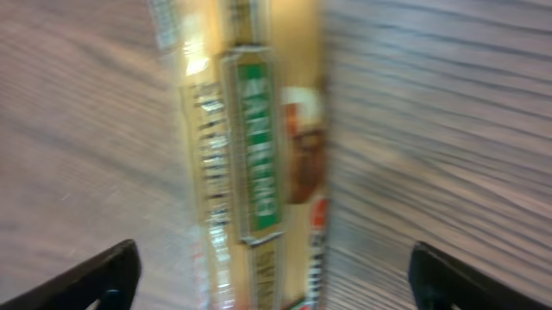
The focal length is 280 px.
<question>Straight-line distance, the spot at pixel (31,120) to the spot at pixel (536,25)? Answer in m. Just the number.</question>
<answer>0.29</answer>
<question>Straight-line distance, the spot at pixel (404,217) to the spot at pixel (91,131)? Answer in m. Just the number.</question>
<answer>0.20</answer>
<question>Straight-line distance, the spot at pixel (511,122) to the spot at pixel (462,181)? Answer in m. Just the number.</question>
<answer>0.04</answer>
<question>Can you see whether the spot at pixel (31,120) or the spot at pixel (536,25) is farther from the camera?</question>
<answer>spot at pixel (31,120)</answer>
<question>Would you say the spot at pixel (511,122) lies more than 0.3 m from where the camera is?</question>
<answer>No.</answer>
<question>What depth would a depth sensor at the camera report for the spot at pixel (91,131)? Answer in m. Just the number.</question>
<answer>0.18</answer>
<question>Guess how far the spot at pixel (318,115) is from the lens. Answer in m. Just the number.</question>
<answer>0.15</answer>
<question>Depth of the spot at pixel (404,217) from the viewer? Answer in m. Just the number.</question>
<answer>0.16</answer>
